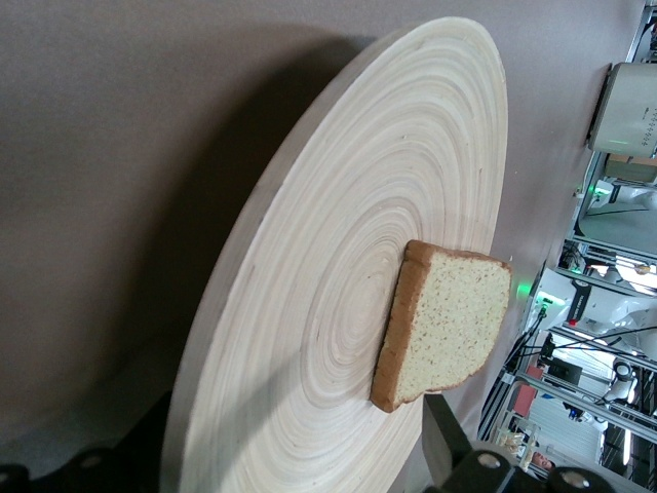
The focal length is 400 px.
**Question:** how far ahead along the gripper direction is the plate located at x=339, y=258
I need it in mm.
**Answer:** The plate located at x=339, y=258: 32 mm.

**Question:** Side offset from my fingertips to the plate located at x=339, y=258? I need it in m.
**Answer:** About 0.014 m to the right, I think.

